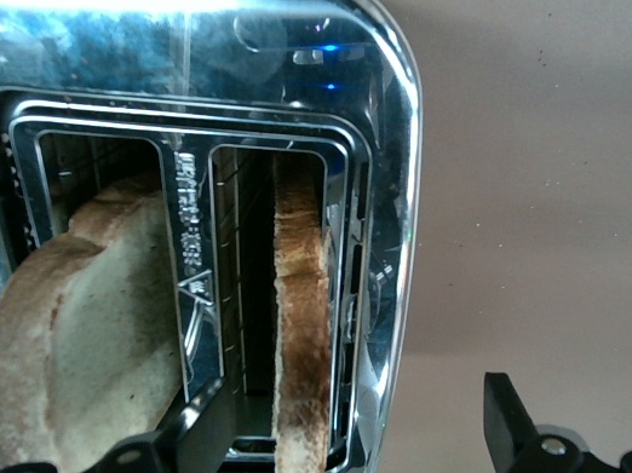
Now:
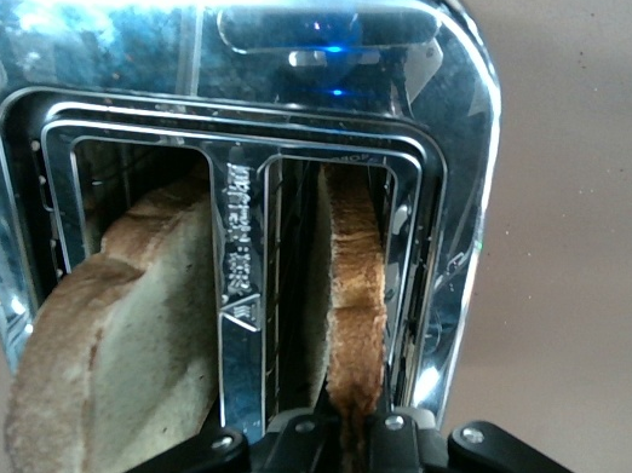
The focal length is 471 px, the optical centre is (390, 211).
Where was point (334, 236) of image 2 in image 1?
[277, 215]
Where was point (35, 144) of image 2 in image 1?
[5, 137]
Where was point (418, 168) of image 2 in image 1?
[344, 154]
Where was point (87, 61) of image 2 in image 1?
[49, 63]
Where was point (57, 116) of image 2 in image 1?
[23, 113]
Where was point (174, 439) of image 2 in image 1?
[143, 407]
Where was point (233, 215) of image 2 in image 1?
[182, 199]
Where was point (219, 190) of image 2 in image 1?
[168, 176]
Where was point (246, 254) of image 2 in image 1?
[196, 234]
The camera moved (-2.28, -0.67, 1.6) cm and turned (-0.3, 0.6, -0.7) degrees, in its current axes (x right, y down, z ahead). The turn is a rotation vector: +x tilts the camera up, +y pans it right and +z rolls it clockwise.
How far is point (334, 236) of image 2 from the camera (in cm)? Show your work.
Match in image 1: (277, 215)
Lens distortion: small
Without the rotation = (277, 215) rotated by (0.3, -0.6, 0.7) degrees = (272, 211)
Shift in x = 272 − 334 = -62 px
Pixels from centre = 272 − 390 = -118 px
Depth = (focal length × move right − pixels from centre × move ahead) ÷ shift = (471 × (-2.28) − (-118) × 1.6) ÷ (-62) = (-1073.88 − (-188.8)) ÷ (-62) = -885.08 ÷ (-62) = 14.3 cm
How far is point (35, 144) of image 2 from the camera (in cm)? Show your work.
Match in image 1: (5, 137)
Lens distortion: small
Without the rotation = (5, 137) rotated by (0.3, -0.6, 0.7) degrees = (-3, 129)
Shift in x = -3 − 35 = -38 px
Pixels from centre = -3 − 390 = -393 px
Depth = (focal length × move right − pixels from centre × move ahead) ÷ shift = (471 × (-2.28) − (-393) × 1.6) ÷ (-38) = (-1073.88 − (-628.8)) ÷ (-38) = -445.08 ÷ (-38) = 11.7 cm
